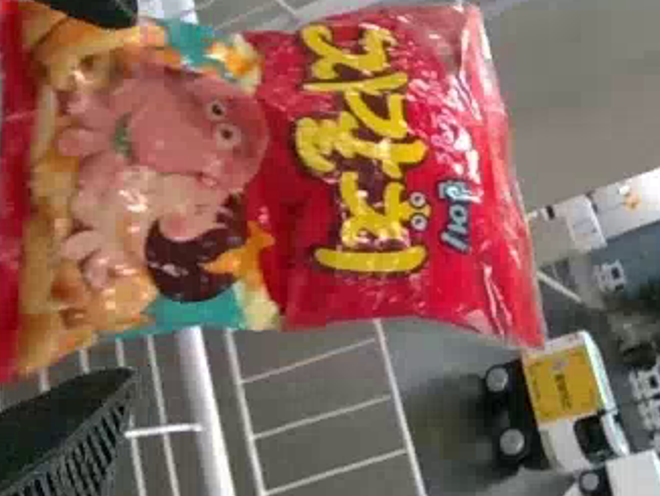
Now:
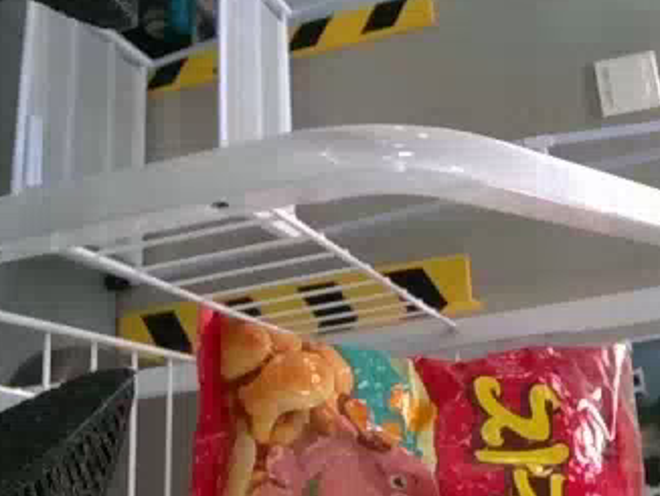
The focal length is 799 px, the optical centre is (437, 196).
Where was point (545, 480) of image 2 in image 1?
[381, 99]
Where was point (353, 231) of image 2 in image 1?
hidden
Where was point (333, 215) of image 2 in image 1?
hidden
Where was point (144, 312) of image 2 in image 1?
hidden
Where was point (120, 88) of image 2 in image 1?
hidden
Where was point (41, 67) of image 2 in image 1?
out of view
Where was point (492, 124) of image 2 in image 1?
out of view
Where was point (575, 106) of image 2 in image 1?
out of view
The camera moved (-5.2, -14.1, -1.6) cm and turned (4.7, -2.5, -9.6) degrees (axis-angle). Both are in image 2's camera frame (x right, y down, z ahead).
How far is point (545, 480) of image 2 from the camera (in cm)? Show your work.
Match in image 1: (381, 99)
Lens distortion: small
With the camera's turn undone = (381, 99) rotated by (-4.7, 2.5, 9.6) degrees = (427, 160)
Shift in y = 160 - 480 = -320 px
Pixels from centre = 160 - 196 = -36 px
Depth = (focal length × move down - pixels from centre × move ahead) / shift = (799 × (-14.1) - (-36) × (-1.6)) / (-320) = (-11265.9 - 57.6) / (-320) = -11323.5 / (-320) = 35.4 cm
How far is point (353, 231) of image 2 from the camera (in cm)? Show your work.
Match in image 1: hidden, so can't triangulate
Estimated depth ≈ 164.8 cm
